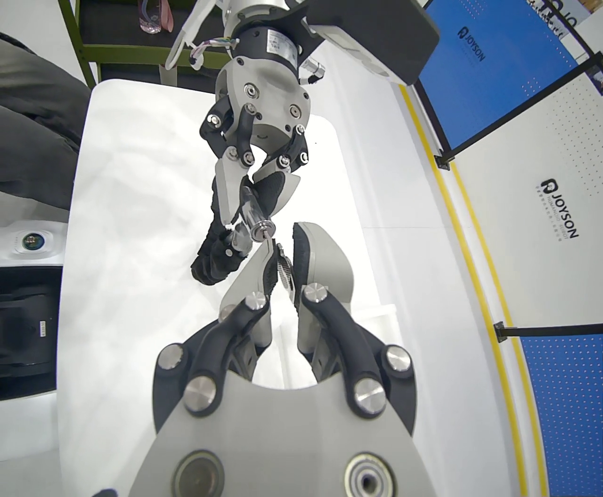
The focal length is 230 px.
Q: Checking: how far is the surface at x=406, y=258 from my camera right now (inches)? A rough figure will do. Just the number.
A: 58
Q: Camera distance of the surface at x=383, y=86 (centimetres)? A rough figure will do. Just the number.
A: 203
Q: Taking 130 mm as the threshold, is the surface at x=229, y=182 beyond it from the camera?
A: Yes
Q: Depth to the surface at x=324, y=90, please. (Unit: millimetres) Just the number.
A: 1674
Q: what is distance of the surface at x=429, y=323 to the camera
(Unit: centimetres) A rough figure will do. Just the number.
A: 138
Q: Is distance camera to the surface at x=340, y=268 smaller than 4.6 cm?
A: No
